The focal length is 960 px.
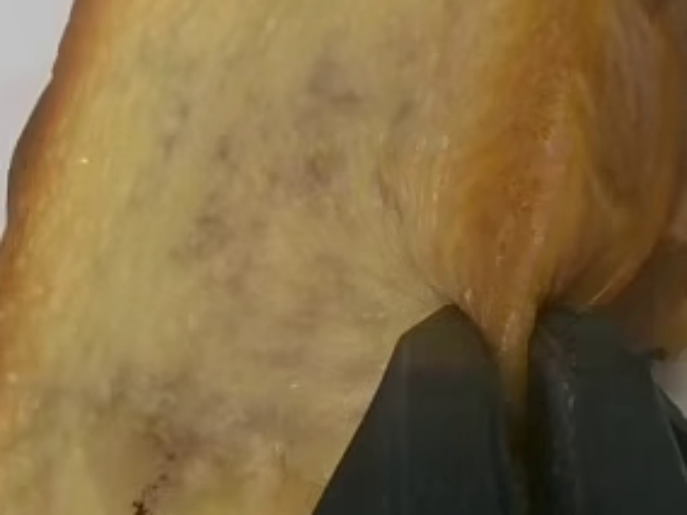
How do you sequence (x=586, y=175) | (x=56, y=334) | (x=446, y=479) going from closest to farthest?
(x=446, y=479), (x=586, y=175), (x=56, y=334)

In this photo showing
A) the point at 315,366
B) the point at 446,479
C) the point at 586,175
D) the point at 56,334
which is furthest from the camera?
the point at 56,334

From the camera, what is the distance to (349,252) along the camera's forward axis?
11.1 centimetres

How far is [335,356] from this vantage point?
0.108 meters

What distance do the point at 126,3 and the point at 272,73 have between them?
4.9cm

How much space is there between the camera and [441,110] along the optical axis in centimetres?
10.4

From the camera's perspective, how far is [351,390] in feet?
0.344

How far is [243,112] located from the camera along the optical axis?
0.135 meters

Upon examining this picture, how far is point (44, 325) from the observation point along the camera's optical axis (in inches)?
5.72

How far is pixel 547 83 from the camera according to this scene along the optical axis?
9.1 cm

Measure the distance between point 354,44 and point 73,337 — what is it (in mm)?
57

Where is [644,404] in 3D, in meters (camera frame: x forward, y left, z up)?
(0.071, -0.023, -0.011)

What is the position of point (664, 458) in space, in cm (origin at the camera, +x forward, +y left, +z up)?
(6.7, -2.3, -1.4)

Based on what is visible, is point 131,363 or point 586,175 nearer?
point 586,175

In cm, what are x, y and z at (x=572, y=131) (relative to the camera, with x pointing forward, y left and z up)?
(8.8, -2.1, 1.2)

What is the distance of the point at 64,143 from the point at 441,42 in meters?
0.081

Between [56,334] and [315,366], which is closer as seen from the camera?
[315,366]

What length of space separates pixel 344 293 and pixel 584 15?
4.0cm

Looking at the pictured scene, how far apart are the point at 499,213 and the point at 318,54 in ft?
0.157

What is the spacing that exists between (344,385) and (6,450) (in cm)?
5.8

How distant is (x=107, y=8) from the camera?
6.81 inches

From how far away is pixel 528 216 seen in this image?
0.087 meters

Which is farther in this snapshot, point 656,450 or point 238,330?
point 238,330
